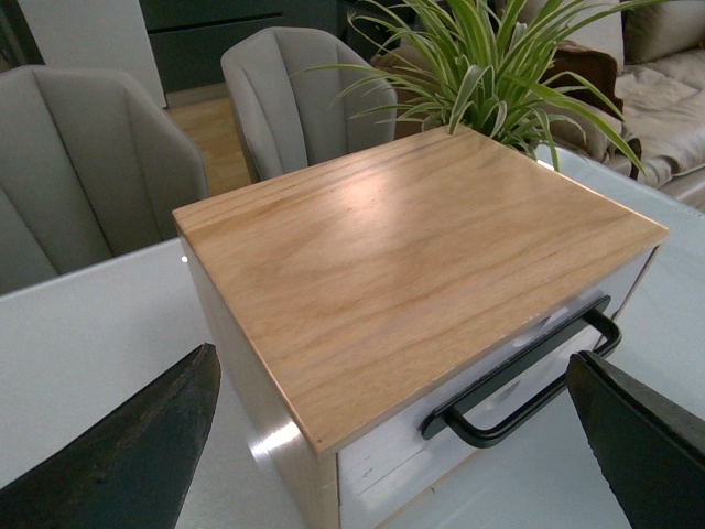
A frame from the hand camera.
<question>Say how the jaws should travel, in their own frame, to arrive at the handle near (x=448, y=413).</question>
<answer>5.4 centimetres right, 15.1 centimetres down, 12.1 centimetres forward</answer>
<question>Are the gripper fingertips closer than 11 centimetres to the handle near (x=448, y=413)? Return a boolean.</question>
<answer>false</answer>
